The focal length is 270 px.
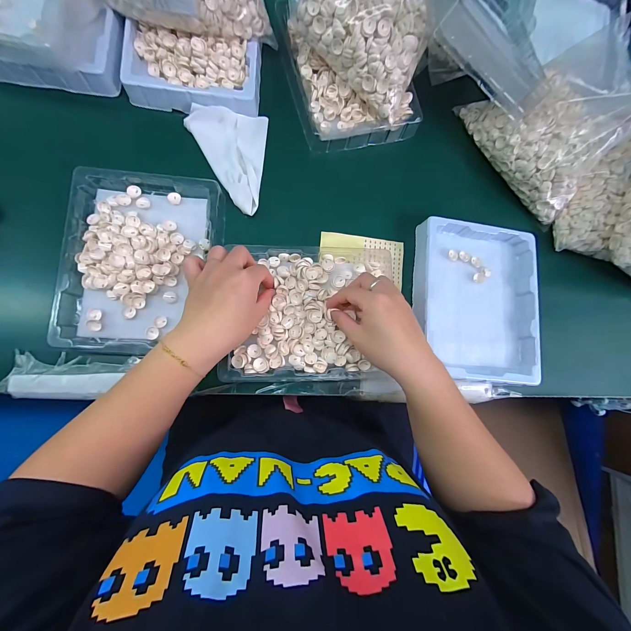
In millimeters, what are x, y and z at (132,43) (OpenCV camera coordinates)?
(-242, -360, 363)

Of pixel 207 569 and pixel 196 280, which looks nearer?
pixel 207 569

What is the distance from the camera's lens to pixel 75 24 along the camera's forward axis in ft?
1.09

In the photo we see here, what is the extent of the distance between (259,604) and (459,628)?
0.368 feet

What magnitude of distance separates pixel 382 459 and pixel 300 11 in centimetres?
51.9

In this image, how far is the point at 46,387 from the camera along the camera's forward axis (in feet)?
1.06

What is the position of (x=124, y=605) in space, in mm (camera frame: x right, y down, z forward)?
(-104, 158, 150)

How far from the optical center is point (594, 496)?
77.6 cm

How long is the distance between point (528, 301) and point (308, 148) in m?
0.39

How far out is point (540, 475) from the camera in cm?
86.0

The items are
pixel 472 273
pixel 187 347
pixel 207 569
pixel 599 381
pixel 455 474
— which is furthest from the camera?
pixel 599 381

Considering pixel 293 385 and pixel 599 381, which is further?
pixel 599 381

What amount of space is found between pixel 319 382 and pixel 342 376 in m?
0.03

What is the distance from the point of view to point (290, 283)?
0.35 metres

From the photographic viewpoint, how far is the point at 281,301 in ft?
1.13

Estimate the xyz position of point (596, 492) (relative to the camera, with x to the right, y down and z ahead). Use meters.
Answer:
(0.805, 0.508, 0.785)

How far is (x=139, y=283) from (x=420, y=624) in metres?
0.39

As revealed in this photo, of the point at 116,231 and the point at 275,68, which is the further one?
the point at 275,68

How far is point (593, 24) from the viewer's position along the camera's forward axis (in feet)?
1.49

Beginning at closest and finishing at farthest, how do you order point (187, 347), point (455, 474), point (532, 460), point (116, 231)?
point (187, 347) → point (455, 474) → point (116, 231) → point (532, 460)

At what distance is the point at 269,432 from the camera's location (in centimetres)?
30.2

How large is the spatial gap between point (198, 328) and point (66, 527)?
0.561 ft

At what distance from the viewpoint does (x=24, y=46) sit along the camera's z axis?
0.946ft
